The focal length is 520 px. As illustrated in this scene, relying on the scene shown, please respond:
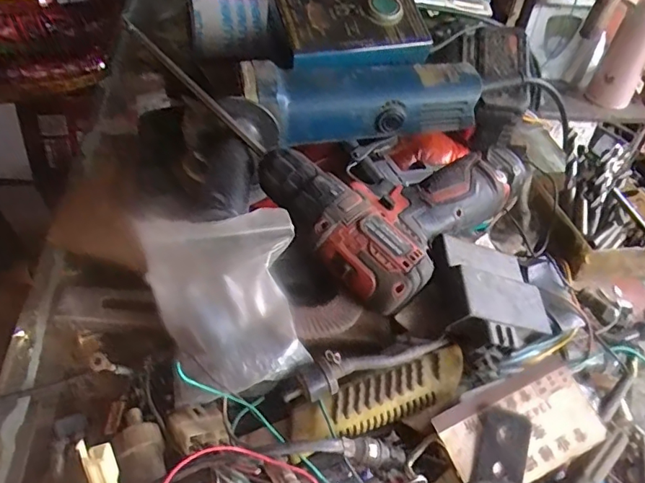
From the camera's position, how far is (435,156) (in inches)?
19.82

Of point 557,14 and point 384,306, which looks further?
point 557,14

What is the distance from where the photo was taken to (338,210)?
0.35 m

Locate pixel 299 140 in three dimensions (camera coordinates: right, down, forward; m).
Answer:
(-0.020, -0.090, 0.461)

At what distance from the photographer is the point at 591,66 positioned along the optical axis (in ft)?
6.50

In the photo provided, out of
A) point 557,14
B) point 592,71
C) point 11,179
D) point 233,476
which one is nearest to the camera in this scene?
point 233,476

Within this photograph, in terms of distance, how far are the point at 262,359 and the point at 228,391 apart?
0.03m

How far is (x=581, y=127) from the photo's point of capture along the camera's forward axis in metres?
1.86

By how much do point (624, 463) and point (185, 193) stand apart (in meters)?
0.41

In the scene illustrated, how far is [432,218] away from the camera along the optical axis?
384 mm

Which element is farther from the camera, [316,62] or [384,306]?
[316,62]

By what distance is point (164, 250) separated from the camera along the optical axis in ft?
1.10

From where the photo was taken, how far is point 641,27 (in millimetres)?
1725

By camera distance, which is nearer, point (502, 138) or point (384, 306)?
point (384, 306)

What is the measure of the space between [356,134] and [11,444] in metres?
0.35

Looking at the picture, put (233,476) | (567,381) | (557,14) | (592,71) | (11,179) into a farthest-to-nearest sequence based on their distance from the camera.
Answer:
(592,71), (557,14), (11,179), (567,381), (233,476)

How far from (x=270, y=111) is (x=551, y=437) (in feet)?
1.01

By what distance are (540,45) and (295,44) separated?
1.68m

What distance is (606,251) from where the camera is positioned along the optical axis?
0.44 metres

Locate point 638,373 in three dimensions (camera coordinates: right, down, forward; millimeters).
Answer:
(235, 98, 384)

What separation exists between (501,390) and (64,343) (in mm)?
288

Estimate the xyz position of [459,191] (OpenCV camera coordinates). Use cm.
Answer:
(10.6, -3.9, 39.8)

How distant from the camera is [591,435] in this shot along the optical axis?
0.984 feet
